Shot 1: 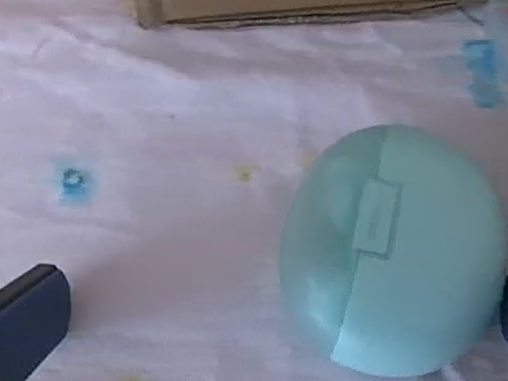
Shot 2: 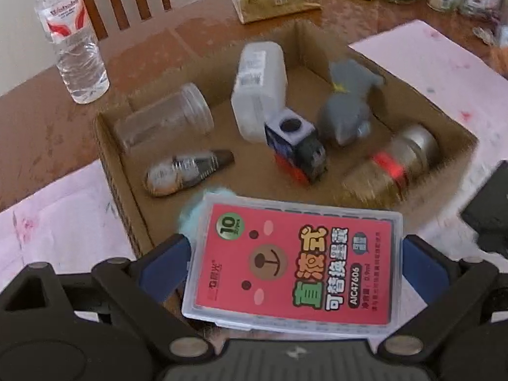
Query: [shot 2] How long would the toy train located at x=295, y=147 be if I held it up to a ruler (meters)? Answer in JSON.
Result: {"answer_m": 0.061}
